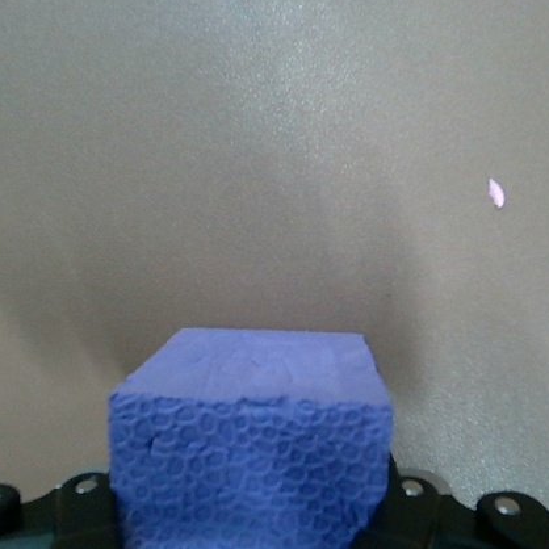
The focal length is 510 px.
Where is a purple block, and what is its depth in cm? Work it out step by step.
Location: (250, 435)
Endpoints: (110, 450), (389, 450)
Size in pixels = 389 − 110 = 279 px
Physical size ≈ 5.8 cm
Distance = focal length × physical size ÷ size in pixels = 510 × 5.8 ÷ 279 = 10.6 cm
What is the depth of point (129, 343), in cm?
16.9
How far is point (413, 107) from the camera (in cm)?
15.5
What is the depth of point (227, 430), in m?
0.105
